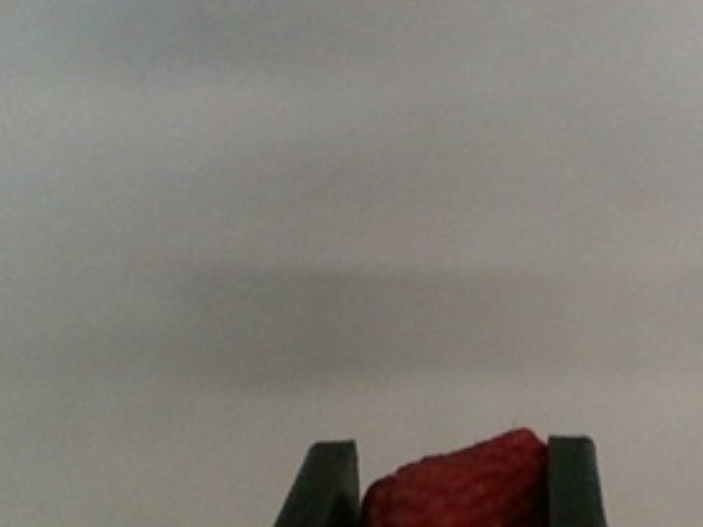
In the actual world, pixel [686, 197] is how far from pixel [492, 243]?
2.0 inches
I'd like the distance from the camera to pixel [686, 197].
9.5 inches
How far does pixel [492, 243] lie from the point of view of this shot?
10.2 inches
